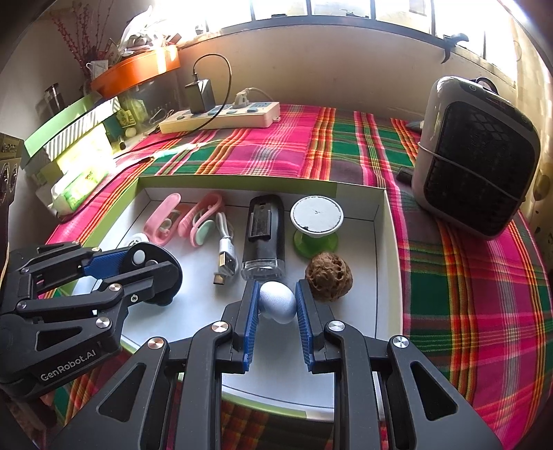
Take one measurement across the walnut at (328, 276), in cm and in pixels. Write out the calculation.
True span ≈ 2.7 cm
Opposite edges: (320, 253), (337, 298)
Span in pixels = √((337 - 320)² + (298 - 253)²) = 48 px
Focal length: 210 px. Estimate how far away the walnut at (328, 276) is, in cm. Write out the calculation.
Distance from the camera = focal length · true span / span in pixels = 210 · 2.7 / 48 = 11.8 cm
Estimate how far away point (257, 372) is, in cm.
10.3
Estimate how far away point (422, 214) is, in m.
0.166
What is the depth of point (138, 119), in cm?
41.3
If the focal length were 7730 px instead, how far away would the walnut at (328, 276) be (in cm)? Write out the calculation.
Distance from the camera = focal length · true span / span in pixels = 7730 · 2.7 / 48 = 434.8 cm
